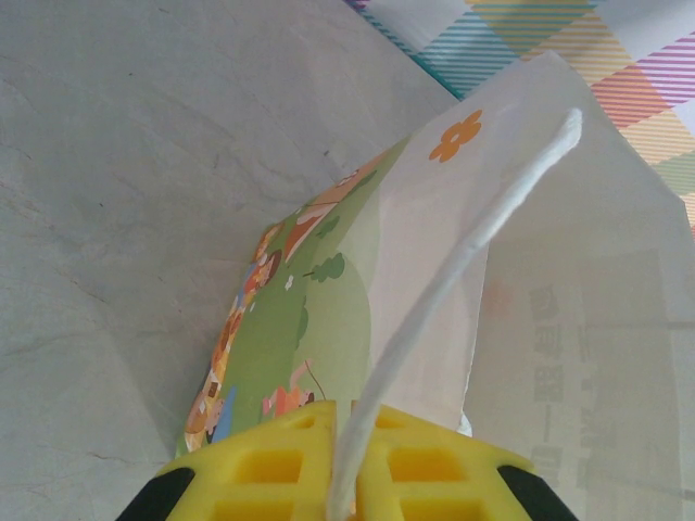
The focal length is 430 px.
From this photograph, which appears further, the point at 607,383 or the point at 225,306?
the point at 225,306

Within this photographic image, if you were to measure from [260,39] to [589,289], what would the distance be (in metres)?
0.356

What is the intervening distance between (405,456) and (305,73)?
0.423 m

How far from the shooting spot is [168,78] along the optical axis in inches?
13.69

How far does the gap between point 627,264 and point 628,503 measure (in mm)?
113

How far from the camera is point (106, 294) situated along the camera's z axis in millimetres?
295

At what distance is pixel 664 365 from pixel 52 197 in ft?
1.217

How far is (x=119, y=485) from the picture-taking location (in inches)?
10.96

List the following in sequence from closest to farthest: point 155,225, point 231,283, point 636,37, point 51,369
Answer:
point 51,369 → point 155,225 → point 231,283 → point 636,37

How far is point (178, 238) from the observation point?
1.081ft

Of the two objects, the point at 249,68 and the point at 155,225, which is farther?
the point at 249,68

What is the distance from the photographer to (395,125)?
19.08 inches

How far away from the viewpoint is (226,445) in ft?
0.228

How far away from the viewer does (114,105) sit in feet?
1.052

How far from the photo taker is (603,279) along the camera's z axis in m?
0.226

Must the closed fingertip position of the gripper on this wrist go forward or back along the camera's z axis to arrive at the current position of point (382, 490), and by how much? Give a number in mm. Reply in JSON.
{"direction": "back", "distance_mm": 35}

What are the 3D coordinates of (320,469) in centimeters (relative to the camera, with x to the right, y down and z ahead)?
(-0.3, 3.1, 6.3)

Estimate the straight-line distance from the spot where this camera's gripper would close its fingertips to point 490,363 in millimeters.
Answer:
208

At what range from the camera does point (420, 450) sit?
7.0 centimetres

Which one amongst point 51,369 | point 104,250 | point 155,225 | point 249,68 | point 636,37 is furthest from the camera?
point 636,37

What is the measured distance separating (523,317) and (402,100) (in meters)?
0.327

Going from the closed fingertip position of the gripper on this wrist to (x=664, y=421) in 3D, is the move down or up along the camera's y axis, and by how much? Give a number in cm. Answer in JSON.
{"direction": "down", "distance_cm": 3.8}

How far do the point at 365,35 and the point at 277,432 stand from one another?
0.504m

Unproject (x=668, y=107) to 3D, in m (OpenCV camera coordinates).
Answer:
(0.396, -0.187, 0.511)

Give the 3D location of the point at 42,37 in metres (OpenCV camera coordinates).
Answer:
(-0.214, -0.161, 0.302)

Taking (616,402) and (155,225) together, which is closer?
(616,402)

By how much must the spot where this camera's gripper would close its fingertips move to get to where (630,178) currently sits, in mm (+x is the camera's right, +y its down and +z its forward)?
(134, -74, 105)
